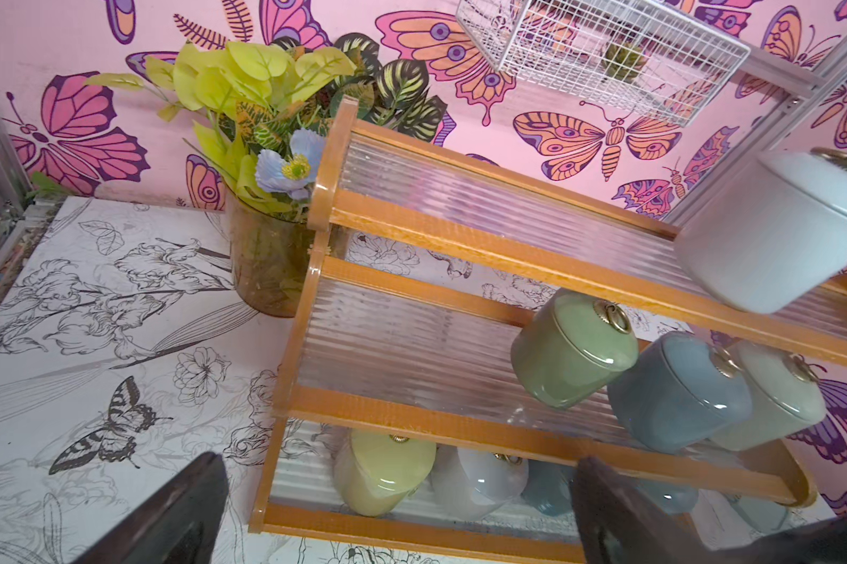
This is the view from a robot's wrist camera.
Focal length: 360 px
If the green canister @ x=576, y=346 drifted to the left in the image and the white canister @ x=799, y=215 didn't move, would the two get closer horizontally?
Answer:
no
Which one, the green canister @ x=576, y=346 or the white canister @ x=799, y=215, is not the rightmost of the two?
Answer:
the green canister
